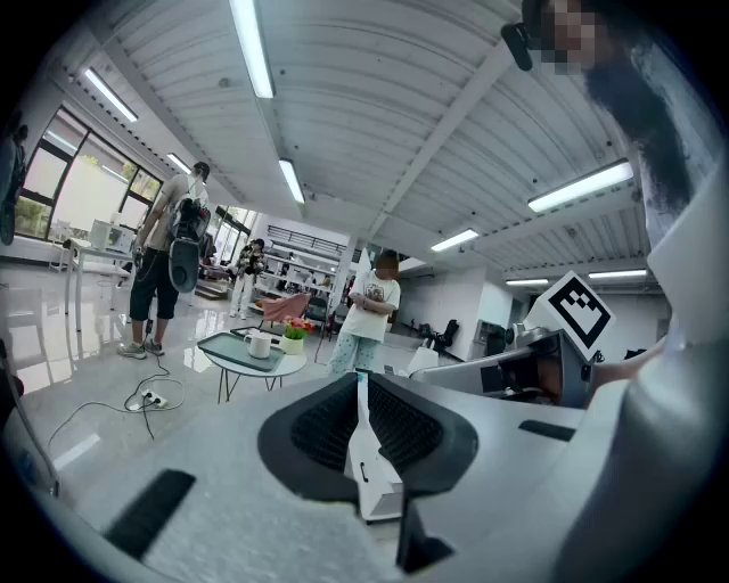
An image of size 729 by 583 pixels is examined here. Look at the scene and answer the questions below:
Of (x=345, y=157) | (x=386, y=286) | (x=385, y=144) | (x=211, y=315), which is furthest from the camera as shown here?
(x=211, y=315)

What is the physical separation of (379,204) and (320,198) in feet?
4.289

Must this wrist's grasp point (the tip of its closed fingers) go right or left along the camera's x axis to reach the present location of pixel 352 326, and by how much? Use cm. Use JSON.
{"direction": "left", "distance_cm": 11.6}

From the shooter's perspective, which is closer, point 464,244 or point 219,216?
point 464,244

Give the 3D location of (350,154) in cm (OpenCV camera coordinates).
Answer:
(-19.6, -188.3, 200.2)

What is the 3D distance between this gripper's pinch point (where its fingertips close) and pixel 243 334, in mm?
972

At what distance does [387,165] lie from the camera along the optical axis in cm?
206.8

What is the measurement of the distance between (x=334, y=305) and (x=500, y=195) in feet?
12.619

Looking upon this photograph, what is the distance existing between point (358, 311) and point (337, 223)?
141.49 inches

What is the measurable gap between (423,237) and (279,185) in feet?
11.310

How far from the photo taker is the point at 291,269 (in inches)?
153.38

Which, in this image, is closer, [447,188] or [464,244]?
[447,188]

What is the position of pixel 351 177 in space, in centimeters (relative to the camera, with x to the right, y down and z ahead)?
(-21.3, -185.5, 250.1)

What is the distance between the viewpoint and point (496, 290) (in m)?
4.310

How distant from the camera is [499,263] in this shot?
3938 mm

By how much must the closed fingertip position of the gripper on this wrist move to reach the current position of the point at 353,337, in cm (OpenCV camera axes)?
(-10.8, 37.9, 144.0)

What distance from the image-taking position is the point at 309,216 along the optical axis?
4.391 meters

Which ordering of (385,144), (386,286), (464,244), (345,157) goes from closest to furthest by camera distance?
(386,286) < (385,144) < (345,157) < (464,244)

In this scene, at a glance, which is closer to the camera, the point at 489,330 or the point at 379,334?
the point at 379,334

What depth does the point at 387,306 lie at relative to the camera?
1.474 meters

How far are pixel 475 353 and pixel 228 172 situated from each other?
7413mm

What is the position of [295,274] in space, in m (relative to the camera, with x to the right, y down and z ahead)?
(-1.615, -0.370, 3.866)

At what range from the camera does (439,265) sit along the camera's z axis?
509.7 cm

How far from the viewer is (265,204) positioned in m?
4.085

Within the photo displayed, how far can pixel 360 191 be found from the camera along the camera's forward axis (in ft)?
9.393

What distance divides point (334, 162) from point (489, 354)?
3553 millimetres

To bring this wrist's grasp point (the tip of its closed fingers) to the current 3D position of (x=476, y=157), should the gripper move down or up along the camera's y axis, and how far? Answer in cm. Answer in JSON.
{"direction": "up", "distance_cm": 157.1}
